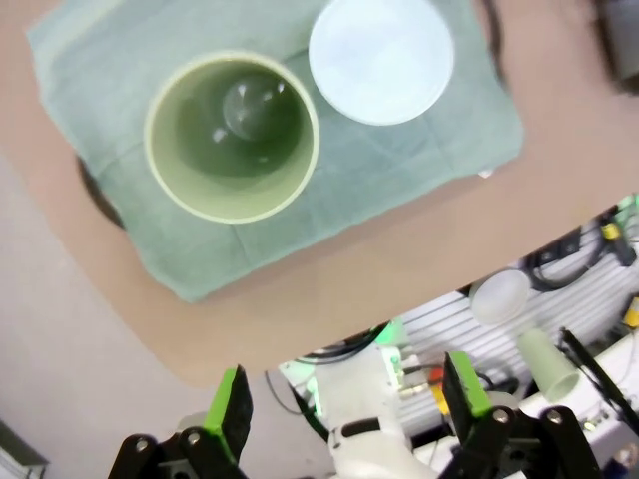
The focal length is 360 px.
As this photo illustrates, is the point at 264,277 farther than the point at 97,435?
No

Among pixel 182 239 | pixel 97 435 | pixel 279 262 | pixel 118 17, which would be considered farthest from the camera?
pixel 97 435

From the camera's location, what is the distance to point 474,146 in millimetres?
321

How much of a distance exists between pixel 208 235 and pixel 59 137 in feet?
0.655

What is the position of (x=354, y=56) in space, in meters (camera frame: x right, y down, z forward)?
(0.028, -0.143, 0.248)

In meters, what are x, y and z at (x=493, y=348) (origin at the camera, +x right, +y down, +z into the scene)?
(0.379, 0.225, 0.701)

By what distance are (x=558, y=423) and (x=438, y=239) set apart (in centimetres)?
32.9

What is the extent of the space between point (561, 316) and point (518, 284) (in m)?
0.274

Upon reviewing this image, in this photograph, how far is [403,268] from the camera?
40.8cm

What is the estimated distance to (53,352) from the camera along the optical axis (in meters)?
1.496

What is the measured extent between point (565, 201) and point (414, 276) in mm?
223

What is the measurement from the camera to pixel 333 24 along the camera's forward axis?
9.28 inches

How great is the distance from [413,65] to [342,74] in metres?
0.057

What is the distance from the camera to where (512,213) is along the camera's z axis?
386 mm

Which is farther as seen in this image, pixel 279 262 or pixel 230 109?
pixel 279 262

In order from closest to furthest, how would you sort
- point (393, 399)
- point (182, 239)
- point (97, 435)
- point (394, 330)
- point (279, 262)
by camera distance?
1. point (182, 239)
2. point (279, 262)
3. point (393, 399)
4. point (394, 330)
5. point (97, 435)

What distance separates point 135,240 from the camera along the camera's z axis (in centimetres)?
33.9

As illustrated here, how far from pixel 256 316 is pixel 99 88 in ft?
1.002

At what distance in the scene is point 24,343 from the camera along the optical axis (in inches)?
57.62

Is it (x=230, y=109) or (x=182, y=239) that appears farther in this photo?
(x=182, y=239)

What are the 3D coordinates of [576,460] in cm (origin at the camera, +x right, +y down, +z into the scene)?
(6.5, 5.4, 6.2)

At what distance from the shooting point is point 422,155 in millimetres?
328

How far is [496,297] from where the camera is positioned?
56.5 cm
